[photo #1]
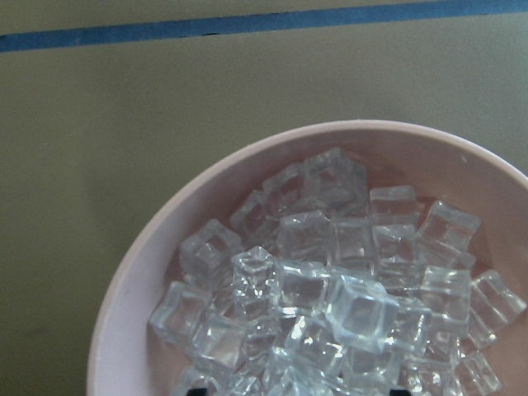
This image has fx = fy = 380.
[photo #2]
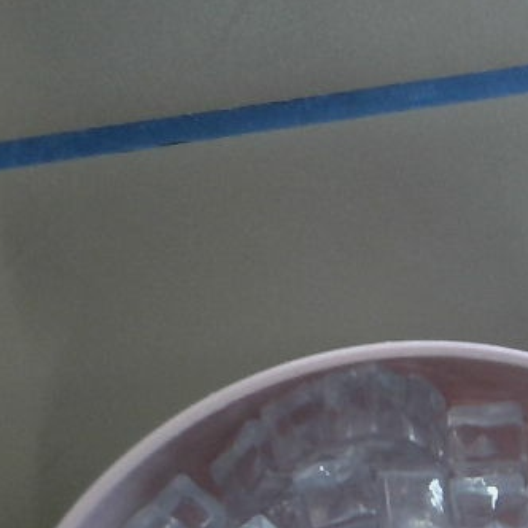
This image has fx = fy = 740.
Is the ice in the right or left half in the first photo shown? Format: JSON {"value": "left"}
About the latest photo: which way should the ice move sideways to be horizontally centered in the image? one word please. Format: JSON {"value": "left"}
